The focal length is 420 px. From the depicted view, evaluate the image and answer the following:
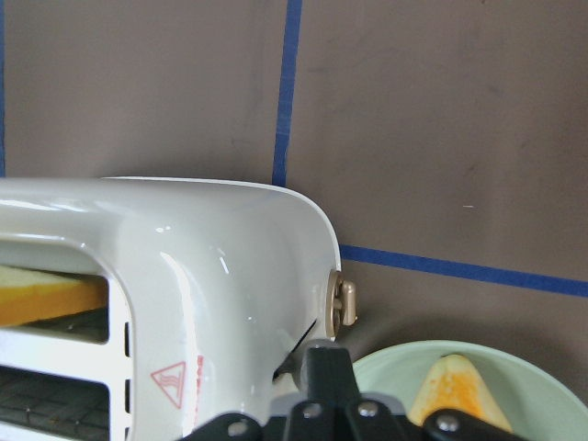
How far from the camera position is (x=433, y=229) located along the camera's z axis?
0.915 ft

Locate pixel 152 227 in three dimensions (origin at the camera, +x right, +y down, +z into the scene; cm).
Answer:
(-5.0, 0.3, 14.6)

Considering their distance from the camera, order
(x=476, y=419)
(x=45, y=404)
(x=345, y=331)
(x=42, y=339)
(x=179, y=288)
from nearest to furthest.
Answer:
(x=476, y=419)
(x=179, y=288)
(x=42, y=339)
(x=45, y=404)
(x=345, y=331)

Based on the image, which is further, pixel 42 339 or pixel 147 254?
pixel 42 339

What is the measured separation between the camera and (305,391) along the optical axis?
0.147 m

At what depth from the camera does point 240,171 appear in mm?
307

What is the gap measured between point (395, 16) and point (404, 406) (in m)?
0.261

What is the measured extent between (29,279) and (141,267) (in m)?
0.042

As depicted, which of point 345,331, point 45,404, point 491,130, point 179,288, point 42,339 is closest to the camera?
point 179,288

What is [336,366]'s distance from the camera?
14.0 cm

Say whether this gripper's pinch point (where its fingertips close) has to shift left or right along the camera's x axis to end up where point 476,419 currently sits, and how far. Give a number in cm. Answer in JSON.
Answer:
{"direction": "right", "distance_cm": 3.4}

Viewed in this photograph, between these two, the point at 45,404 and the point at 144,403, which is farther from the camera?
the point at 45,404

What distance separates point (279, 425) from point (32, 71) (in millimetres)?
351

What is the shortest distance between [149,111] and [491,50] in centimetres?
23.7

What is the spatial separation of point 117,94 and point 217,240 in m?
0.230

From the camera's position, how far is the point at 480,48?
10.09 inches

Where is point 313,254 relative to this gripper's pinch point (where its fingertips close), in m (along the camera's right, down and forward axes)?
(-0.003, -0.040, 0.070)

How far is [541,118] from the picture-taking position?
9.99 inches

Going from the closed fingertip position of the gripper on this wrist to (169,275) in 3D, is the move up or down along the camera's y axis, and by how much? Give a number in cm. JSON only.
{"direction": "up", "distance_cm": 4.1}

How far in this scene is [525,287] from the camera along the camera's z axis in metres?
0.270

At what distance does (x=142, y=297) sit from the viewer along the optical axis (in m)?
0.146

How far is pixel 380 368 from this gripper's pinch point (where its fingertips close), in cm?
14.6

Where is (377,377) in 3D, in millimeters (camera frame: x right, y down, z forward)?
(54, 111, 296)

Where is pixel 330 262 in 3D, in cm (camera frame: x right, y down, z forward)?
(1.9, 2.7, 25.7)

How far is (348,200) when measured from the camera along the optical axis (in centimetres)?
29.0

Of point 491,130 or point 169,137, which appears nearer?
point 491,130

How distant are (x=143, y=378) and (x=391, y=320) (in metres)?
0.188
